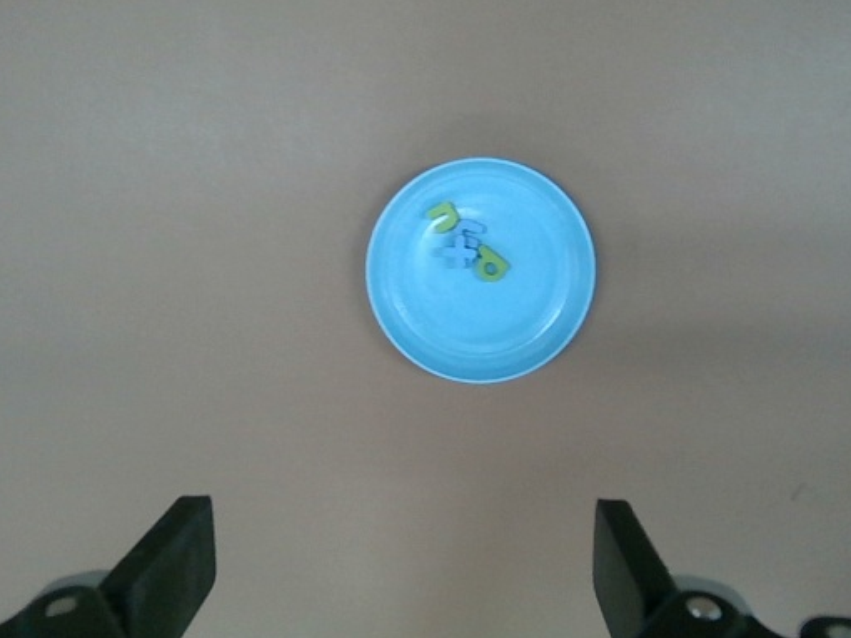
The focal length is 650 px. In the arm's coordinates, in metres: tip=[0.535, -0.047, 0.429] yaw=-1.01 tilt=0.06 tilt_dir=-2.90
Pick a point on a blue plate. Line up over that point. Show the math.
Blue plate: pixel (481, 251)
Where the gripper would land: (441, 291)
Gap right in the image ≈ 0.036 m
Gap up in the image ≈ 0.036 m
Image right, in the arm's axes = (cos(yaw), sin(yaw)) = (cos(-1.01), sin(-1.01)) = (0.532, -0.847)
Image up, in the arm's axes = (-sin(yaw), cos(yaw)) = (0.847, 0.532)
Move = gap right × image right + gap up × image up = 0.036 × (0.532, -0.847) + 0.036 × (0.847, 0.532) = (0.050, -0.011) m
Target = tip + move = (0.535, -0.047) + (0.050, -0.011) = (0.585, -0.058) m
Length of the move = √(0.050² + (-0.011)²) = 0.051 m
Lined up before the move (within 0.02 m)? 0.051 ≥ 0.02, so no
